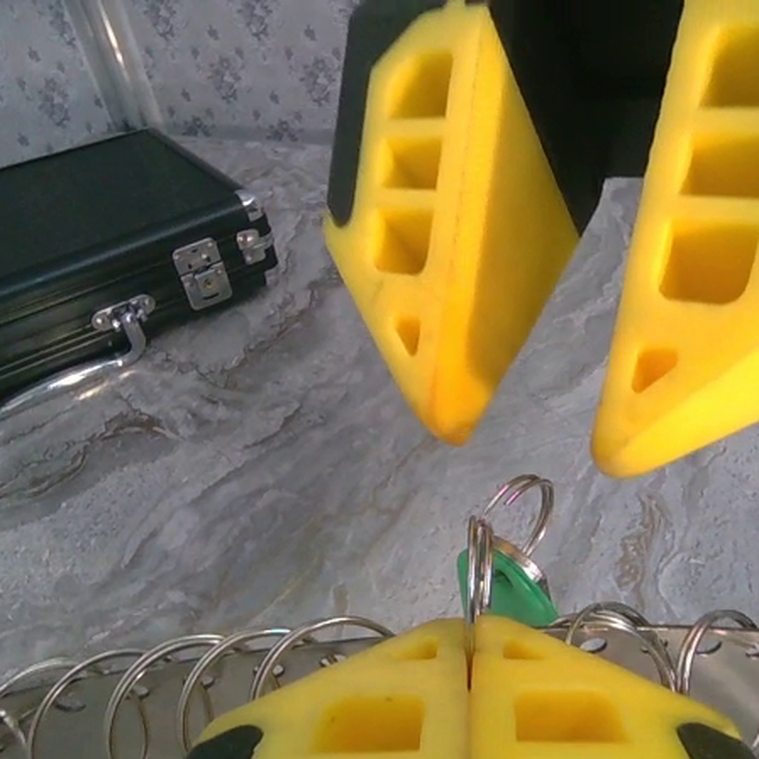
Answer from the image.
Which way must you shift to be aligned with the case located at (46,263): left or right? left
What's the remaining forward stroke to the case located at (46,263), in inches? 11
